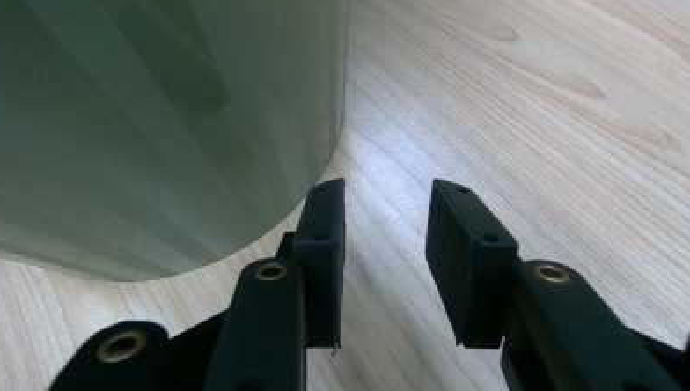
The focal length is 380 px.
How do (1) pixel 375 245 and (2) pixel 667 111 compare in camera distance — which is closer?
(1) pixel 375 245

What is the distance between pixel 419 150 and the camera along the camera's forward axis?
165 millimetres

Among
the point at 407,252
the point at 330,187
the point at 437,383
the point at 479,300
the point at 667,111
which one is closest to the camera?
the point at 479,300

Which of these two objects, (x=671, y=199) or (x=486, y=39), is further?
(x=486, y=39)

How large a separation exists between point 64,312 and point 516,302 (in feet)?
0.502

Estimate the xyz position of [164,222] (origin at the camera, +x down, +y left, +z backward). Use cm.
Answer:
(0.8, 5.2, -11.0)

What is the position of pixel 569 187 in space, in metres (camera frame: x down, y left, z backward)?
(-0.003, -0.090, -0.152)

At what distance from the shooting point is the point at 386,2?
21.2 cm

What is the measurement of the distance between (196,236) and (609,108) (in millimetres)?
181

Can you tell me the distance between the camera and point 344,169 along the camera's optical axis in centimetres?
16.2

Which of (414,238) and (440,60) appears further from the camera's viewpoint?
(440,60)

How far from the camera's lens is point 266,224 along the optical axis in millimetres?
139

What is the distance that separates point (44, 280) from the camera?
0.146 m

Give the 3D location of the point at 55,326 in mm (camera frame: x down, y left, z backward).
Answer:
(47, 104, -138)

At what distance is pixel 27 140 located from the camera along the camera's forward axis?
0.068 m

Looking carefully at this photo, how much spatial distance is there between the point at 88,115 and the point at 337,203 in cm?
5.2

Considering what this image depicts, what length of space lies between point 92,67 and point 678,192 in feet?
0.637

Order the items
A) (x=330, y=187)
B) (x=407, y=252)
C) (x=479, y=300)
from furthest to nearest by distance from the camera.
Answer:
(x=407, y=252)
(x=330, y=187)
(x=479, y=300)

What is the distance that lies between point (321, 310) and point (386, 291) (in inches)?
2.56

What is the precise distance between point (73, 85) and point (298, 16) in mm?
42

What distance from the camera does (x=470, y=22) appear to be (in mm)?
200

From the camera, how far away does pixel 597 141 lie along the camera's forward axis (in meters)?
0.161

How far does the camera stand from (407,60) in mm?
190
